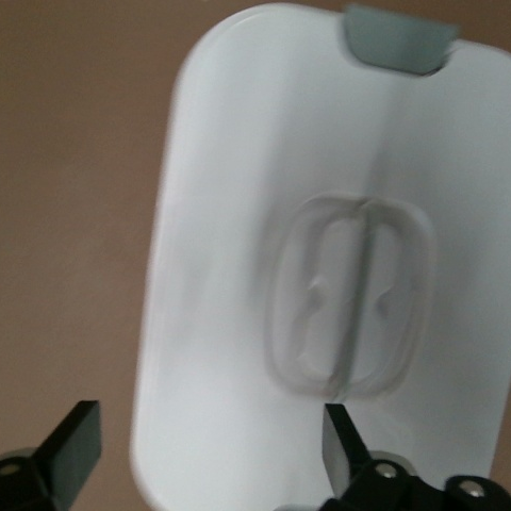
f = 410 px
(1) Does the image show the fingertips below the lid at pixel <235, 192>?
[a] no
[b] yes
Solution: [b] yes
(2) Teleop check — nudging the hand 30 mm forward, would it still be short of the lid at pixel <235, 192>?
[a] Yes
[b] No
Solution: [a] Yes
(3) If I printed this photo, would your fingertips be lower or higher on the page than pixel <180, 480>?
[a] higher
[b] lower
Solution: [a] higher
